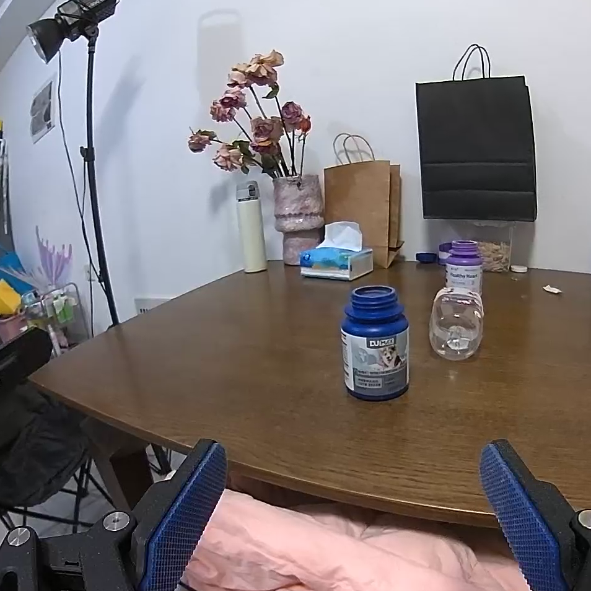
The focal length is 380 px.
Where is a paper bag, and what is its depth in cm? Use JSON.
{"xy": [360, 190], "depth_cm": 89.0}
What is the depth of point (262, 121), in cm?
76.9
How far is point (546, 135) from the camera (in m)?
0.731
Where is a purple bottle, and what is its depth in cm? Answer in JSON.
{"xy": [464, 265], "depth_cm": 59.5}
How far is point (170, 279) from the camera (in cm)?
132.7
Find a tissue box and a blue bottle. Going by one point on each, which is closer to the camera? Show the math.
Tissue box: pixel (323, 262), depth ≈ 80.5 cm
Blue bottle: pixel (375, 327), depth ≈ 33.5 cm
Comparison: 33.5 < 80.5
Closer to the camera: blue bottle
